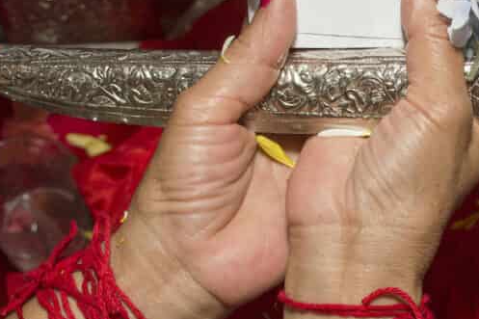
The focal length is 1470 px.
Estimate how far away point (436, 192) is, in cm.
63.8
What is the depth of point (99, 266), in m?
0.661
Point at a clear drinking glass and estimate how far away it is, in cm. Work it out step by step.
Position in the image: (26, 198)
Endpoints: (6, 139), (47, 255)
Size in the image = √((47 - 6)² + (255 - 139)²) = 123 px
Physical size ≈ 7.4 cm
Depth = focal length · physical size / size in the image = 1470 · 7.4 / 123 = 88.4 cm
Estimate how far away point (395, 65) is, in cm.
63.2
